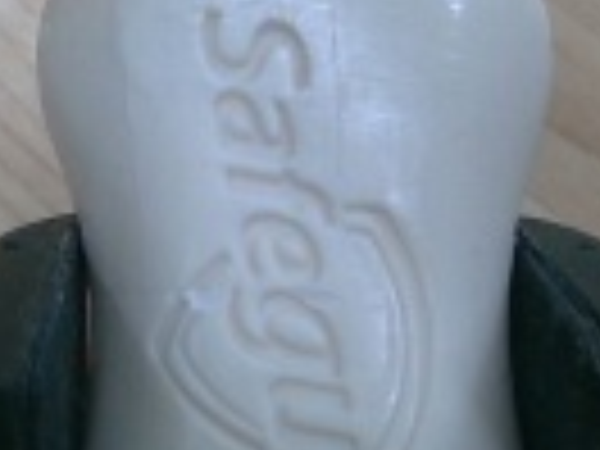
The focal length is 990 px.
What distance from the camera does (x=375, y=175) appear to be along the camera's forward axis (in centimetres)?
8.7

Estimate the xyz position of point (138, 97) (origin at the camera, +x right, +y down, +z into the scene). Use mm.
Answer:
(-14, -11, 86)

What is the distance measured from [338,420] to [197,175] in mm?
24

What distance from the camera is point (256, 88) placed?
86 millimetres

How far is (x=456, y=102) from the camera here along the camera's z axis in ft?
0.292

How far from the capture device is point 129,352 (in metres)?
0.087

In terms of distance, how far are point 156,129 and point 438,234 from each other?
0.086ft

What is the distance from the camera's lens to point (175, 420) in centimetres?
8.4

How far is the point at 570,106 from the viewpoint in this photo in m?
0.158

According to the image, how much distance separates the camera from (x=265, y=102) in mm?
86

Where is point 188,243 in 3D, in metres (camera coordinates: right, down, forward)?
(-0.010, 0.002, 0.086)

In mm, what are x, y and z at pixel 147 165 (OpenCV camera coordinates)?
(-14, -5, 86)

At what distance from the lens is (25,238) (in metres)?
0.093

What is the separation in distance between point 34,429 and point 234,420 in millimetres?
18

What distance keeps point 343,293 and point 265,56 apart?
0.021m

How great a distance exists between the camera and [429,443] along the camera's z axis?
0.277 feet

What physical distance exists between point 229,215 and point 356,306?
13 millimetres
